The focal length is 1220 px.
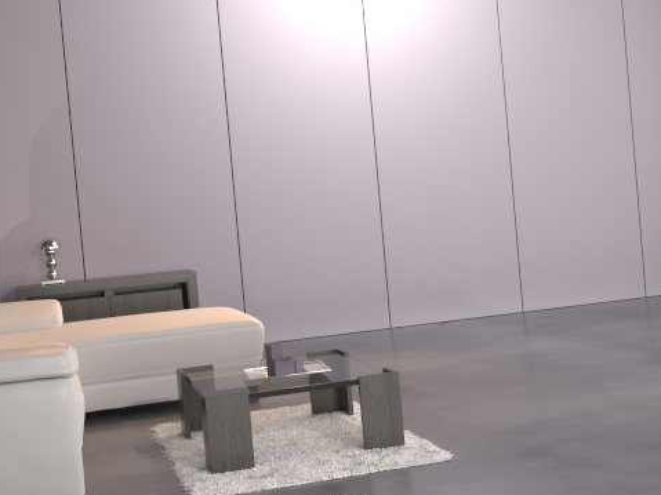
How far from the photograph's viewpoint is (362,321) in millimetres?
8497

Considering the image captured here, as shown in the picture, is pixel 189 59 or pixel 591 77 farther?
pixel 591 77

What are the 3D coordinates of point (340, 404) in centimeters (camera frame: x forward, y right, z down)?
(533, 5, 68)

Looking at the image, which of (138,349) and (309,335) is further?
(309,335)

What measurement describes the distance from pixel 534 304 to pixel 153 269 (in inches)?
107

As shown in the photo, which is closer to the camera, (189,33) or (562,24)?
(189,33)

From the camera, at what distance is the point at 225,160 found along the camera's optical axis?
8263mm

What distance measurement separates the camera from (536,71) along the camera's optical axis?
28.7 ft

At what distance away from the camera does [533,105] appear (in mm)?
8763

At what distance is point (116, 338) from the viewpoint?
5.73 m

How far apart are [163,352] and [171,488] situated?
161 cm

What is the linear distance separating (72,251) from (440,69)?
110 inches

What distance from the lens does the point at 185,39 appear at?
8.19 metres

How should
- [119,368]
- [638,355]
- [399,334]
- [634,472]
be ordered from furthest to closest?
[399,334]
[638,355]
[119,368]
[634,472]

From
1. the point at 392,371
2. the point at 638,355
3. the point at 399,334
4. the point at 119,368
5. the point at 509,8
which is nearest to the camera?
the point at 392,371

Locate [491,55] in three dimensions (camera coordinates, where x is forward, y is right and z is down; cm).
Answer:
(868, 116, -138)

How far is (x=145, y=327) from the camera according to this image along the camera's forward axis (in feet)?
19.1

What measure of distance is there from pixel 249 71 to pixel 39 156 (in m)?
1.46

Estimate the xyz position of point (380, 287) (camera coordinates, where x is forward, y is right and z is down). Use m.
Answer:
(8.52, 0.35, 0.28)

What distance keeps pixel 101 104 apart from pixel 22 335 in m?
2.51

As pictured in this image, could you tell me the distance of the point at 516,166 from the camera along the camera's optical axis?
8737 millimetres

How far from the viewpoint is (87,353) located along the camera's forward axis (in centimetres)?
570

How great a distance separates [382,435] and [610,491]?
1103 mm
